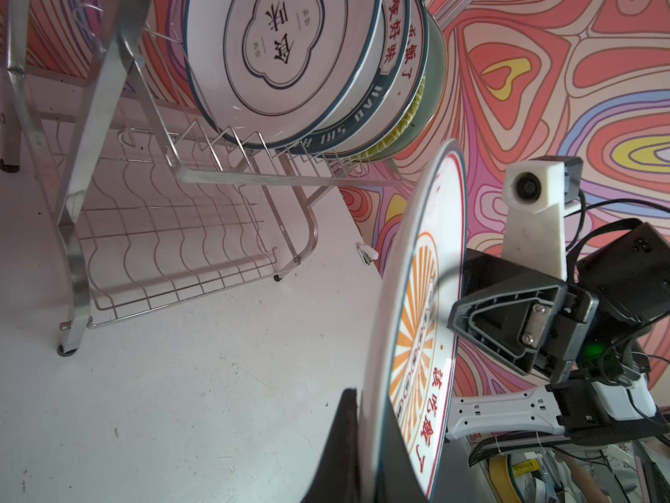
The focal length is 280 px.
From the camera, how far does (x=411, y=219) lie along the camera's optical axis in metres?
0.08

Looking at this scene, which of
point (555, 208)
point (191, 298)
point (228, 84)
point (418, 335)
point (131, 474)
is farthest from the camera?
point (191, 298)

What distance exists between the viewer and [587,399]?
0.40 meters

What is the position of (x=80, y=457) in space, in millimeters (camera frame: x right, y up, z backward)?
(-263, -201, -325)

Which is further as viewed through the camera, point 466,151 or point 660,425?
point 466,151

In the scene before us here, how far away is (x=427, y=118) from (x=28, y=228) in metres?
0.50

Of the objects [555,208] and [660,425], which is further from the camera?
[660,425]

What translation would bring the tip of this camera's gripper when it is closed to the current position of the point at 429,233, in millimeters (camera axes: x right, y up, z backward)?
(38, 58, -40)

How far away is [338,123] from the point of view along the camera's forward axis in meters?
0.28

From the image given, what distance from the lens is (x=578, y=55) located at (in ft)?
1.82

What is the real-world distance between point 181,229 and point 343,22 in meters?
0.41

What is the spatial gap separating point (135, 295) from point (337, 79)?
385mm

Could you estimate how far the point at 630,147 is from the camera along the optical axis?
522 millimetres

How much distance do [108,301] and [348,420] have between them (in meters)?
0.43

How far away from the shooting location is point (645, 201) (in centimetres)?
50.6

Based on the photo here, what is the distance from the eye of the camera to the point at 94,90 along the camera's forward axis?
175 millimetres

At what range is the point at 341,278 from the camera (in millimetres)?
731

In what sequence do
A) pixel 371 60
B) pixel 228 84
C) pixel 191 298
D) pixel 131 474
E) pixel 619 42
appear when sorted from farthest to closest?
pixel 619 42
pixel 191 298
pixel 131 474
pixel 228 84
pixel 371 60

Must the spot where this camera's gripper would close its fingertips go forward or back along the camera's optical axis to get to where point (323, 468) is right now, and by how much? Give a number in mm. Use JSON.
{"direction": "back", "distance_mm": 30}

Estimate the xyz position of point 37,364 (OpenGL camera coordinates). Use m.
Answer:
(-0.314, -0.112, -0.335)

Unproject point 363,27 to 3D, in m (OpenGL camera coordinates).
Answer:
(0.022, 0.155, -0.205)

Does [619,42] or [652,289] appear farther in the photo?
[619,42]

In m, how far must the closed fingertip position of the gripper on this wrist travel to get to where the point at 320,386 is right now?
0.50

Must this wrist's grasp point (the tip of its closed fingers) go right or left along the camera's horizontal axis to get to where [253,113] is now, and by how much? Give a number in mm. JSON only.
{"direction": "left", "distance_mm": 83}

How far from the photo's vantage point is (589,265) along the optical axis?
0.23m

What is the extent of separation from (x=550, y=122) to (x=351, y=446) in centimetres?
79.4

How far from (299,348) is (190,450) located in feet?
0.72
